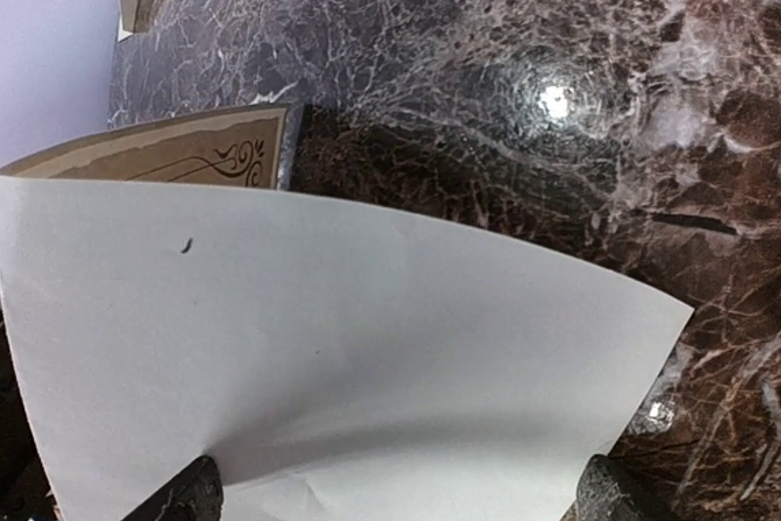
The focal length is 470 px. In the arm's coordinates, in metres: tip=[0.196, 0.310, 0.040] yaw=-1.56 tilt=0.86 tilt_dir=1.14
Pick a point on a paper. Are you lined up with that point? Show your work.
Paper: pixel (401, 383)
Spot straight below the gripper: (441, 464)
Gap right in the image ~ -0.003 m
Gap up in the image ~ 0.024 m
Image right, in the arm's axes = (cos(yaw), sin(yaw)) = (cos(-1.56), sin(-1.56)) = (0.011, -1.000)
Image up, in the arm's axes = (-sin(yaw), cos(yaw)) = (1.000, 0.011)
Move = gap right * image right + gap up * image up = -0.003 * (0.011, -1.000) + 0.024 * (1.000, 0.011) = (0.024, 0.003) m
Target = tip + move = (0.196, 0.310) + (0.024, 0.003) = (0.220, 0.313) m
Length of the move = sqrt(0.024**2 + 0.003**2) = 0.024 m
Lined up (within 0.02 m)? 0.024 >= 0.02, so no
